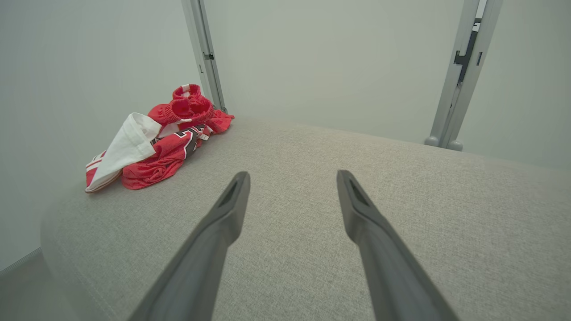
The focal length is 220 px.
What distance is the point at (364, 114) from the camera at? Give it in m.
The depth is 0.823 metres.
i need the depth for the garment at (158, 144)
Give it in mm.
The garment at (158, 144) sits about 366 millimetres away.
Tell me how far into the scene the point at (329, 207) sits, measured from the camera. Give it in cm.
The camera is 28.3 centimetres from the point at (329, 207).
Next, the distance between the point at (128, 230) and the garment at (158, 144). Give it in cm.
Close to 14.2 centimetres.
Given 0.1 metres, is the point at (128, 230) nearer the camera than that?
nope
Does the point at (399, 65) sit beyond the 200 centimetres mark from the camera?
nope
